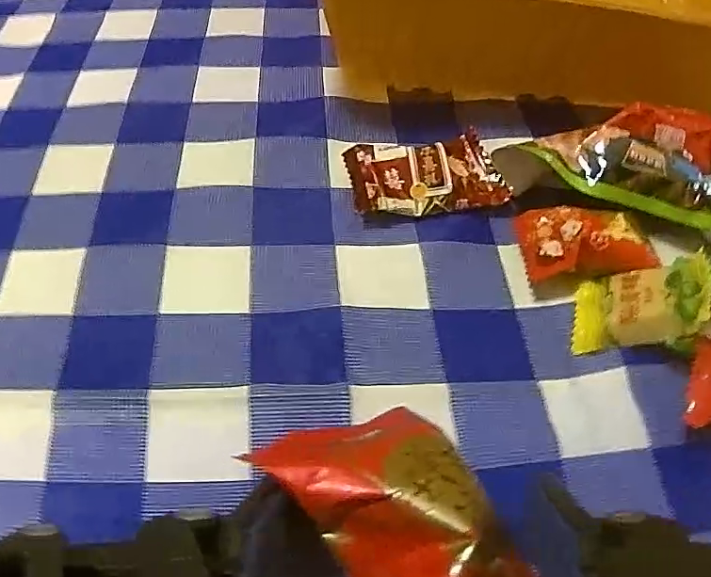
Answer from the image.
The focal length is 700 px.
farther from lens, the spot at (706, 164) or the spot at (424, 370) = spot at (706, 164)
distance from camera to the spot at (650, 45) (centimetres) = 25.3
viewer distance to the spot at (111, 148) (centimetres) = 25.4
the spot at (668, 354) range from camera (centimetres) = 20.2
